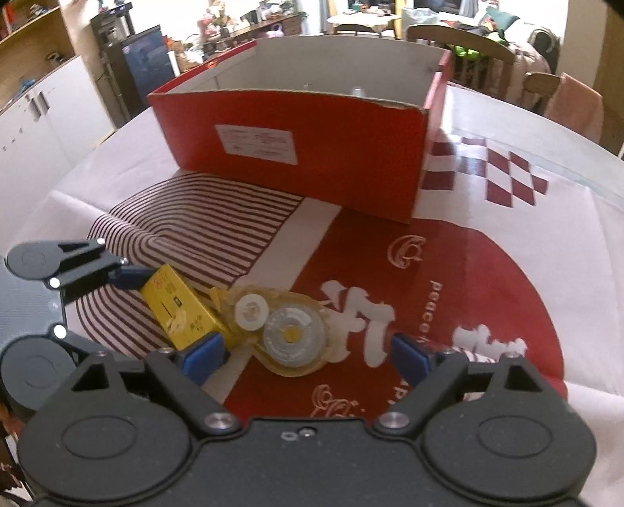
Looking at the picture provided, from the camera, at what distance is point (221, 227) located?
258 mm

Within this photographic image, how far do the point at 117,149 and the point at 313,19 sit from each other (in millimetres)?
4678

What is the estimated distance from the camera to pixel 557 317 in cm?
16.7

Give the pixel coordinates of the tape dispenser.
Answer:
(283, 329)

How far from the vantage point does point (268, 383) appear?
0.171 meters

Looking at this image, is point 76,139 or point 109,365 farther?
point 76,139

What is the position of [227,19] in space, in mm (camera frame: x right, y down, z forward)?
(-923, -2628, 2421)

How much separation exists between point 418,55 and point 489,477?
0.388 m

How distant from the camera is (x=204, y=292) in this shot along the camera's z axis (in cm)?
21.4

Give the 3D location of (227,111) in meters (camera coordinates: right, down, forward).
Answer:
(-0.070, -0.119, 0.220)

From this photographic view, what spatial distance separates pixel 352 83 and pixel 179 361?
0.390m

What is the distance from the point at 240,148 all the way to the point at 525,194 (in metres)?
0.294

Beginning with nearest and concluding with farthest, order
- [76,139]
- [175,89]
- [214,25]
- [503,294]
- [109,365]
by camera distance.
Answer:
[109,365]
[503,294]
[175,89]
[76,139]
[214,25]

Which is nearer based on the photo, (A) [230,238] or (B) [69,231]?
(A) [230,238]

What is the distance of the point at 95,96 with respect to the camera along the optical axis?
55.08 inches

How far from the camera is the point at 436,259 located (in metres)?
0.211

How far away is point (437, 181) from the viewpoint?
264mm

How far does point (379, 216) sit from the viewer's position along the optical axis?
24.5 cm
